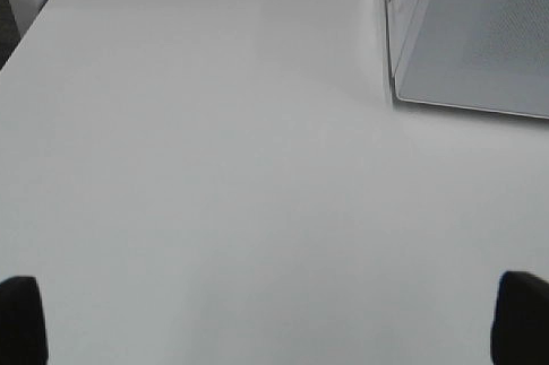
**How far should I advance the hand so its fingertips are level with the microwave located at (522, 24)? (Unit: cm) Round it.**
Around 37 centimeters forward.

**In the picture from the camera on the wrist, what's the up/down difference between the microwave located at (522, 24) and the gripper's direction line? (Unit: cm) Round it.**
Approximately 2 centimeters up.

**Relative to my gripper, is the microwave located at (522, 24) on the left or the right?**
The microwave located at (522, 24)? right.

